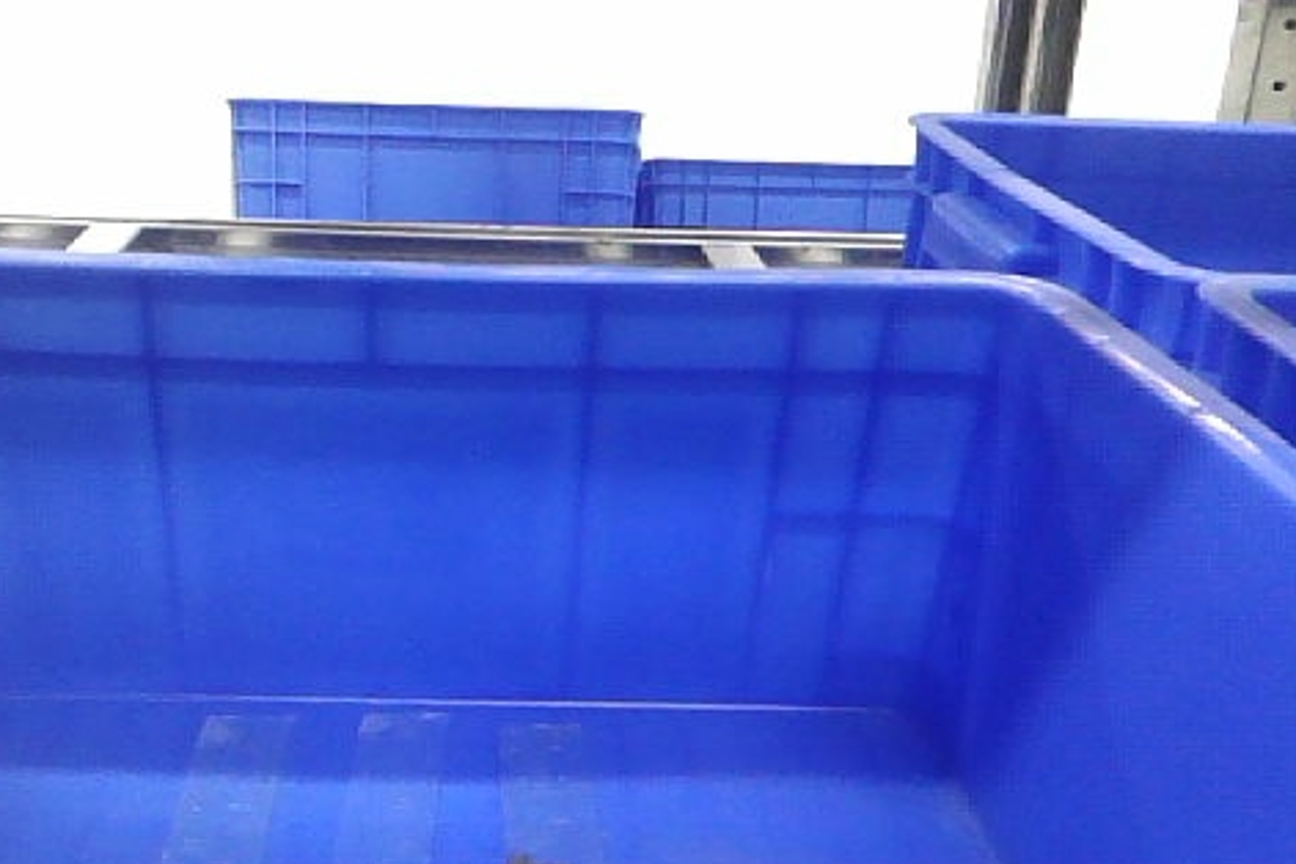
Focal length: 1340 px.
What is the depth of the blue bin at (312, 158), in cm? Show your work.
Physical size ≈ 30.8 cm
Edges: (236, 158), (637, 170)
Size in the image = √((637 − 236)² + (170 − 158)²) = 401 px
Distance from the camera = focal length × physical size / size in the image = 1340 × 30.8 / 401 = 102.9 cm
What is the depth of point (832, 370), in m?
0.41
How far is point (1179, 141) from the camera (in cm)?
63.3
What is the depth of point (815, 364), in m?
0.41
